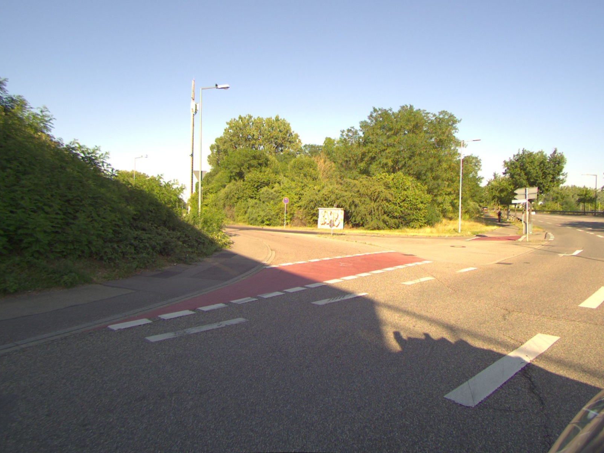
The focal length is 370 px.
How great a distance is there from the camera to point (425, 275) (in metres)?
9.81

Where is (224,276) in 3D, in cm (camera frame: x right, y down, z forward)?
(-193, 119, 922)

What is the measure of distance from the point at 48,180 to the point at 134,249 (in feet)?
8.60

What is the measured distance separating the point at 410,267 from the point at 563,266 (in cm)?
514

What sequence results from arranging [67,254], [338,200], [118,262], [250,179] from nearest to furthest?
[67,254] < [118,262] < [338,200] < [250,179]

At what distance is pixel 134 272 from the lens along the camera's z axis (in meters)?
8.99

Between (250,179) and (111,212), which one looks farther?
(250,179)

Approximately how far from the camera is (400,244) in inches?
777

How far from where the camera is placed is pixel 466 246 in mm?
18872

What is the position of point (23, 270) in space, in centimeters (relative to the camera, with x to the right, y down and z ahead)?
(-535, 82, 709)

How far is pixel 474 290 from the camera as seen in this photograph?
8.04m

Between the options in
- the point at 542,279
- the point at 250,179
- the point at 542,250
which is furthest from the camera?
the point at 250,179

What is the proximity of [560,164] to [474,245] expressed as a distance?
77.3 feet

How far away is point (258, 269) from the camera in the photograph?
415 inches

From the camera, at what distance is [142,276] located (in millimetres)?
8636

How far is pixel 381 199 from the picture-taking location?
119 ft

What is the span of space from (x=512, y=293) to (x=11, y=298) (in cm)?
932

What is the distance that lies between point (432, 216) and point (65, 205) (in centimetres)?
3481

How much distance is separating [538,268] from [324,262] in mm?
6409

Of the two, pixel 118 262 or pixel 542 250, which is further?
pixel 542 250

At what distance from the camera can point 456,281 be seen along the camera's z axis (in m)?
9.14

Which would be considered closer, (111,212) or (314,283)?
(314,283)

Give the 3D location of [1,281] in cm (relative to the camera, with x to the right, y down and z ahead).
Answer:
(-524, 93, 643)
